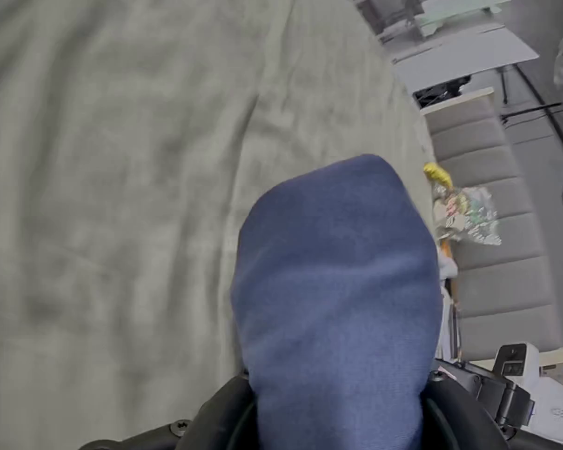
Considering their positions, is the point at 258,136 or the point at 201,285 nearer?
the point at 201,285

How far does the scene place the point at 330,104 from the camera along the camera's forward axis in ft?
1.069

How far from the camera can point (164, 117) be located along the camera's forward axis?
14.7 cm

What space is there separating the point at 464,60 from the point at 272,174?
3.151 m

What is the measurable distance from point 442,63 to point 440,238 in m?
2.762

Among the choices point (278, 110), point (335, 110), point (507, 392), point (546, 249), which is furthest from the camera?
point (546, 249)

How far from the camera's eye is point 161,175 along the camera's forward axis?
5.56 inches

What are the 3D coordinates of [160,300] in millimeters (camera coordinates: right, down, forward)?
(-65, 37, 128)

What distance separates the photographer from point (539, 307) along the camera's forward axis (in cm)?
49.9

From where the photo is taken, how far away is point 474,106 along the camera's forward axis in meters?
0.887

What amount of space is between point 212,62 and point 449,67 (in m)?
3.086

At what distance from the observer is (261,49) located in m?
0.232

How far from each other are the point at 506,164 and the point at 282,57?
93.9 cm

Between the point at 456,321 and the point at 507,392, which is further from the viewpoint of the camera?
the point at 456,321

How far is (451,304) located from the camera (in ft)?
2.072

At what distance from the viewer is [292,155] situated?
239mm

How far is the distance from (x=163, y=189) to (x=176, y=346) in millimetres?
84

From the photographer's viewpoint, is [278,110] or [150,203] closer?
[150,203]

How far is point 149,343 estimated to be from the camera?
0.117m

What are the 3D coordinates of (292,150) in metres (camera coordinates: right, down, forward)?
(0.008, -0.069, 0.239)

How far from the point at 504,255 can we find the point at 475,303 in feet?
0.616

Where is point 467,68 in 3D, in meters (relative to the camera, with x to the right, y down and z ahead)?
(1.763, -1.687, 1.941)

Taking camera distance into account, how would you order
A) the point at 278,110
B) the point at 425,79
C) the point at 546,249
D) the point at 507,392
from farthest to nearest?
the point at 425,79 > the point at 546,249 > the point at 278,110 > the point at 507,392
